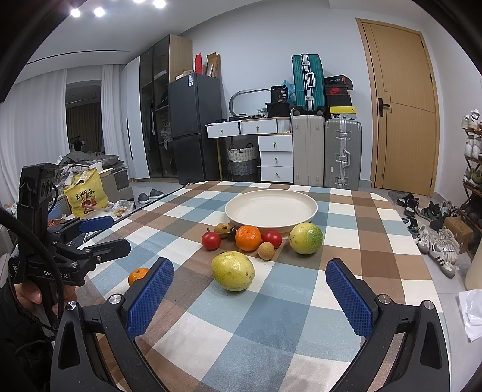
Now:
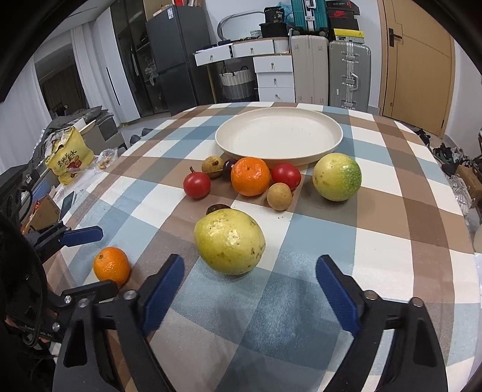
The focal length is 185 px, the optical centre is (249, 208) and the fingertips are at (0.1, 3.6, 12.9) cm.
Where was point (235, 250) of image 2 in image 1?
[237, 271]
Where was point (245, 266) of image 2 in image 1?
[242, 283]
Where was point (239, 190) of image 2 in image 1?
[240, 246]
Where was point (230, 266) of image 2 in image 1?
[233, 281]
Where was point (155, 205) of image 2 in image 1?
[177, 251]
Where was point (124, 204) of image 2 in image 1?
[149, 246]
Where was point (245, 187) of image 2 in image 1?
[244, 244]
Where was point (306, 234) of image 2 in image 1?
[283, 273]
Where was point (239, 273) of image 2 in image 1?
[237, 289]
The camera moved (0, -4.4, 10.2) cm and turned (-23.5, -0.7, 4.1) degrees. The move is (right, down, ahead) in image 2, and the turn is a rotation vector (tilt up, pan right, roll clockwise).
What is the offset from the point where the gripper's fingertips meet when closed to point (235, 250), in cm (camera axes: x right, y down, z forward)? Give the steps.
Same point in image 1: (237, 271)
Lens distortion: too large to triangulate
Depth ≈ 12.6 cm
Right of the camera = (x - centre x) · depth / focal length = (235 - 249) · 12.6 / 185 = -1.0 cm
Down from the camera = (y - centre y) · depth / focal length = (250 - 208) · 12.6 / 185 = 2.9 cm
Offset = (right, down, depth) - fingertips = (-1.0, 2.9, 12.6) - (0.1, 3.6, 12.9) = (-1.1, -0.7, -0.3) cm
Between the fingers? yes
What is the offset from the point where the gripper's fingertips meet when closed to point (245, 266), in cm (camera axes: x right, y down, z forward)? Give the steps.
Same point in image 1: (242, 283)
Lens distortion: small
With the camera's turn undone = (242, 283) rotated by (23.5, 0.7, -4.1) degrees = (247, 204)
Disparity in y = 204 - 266 = -62 px
Pixels from centre = 204 - 208 = -4 px
Depth = (focal length · move down - pixels from centre · move ahead) / disparity = (185 · (-4.4) - (-4) · 10.2) / (-62) = (-814 - (-40.8)) / (-62) = -773.2 / (-62) = 12.5 cm
Right of the camera = (x - centre x) · depth / focal length = (245 - 249) · 12.5 / 185 = -0.3 cm
Down from the camera = (y - centre y) · depth / focal length = (266 - 208) · 12.5 / 185 = 3.9 cm
Offset = (right, down, depth) - fingertips = (-0.3, 3.9, 12.5) - (0.1, 3.6, 12.9) = (-0.4, 0.3, -0.4) cm
Between the fingers? yes
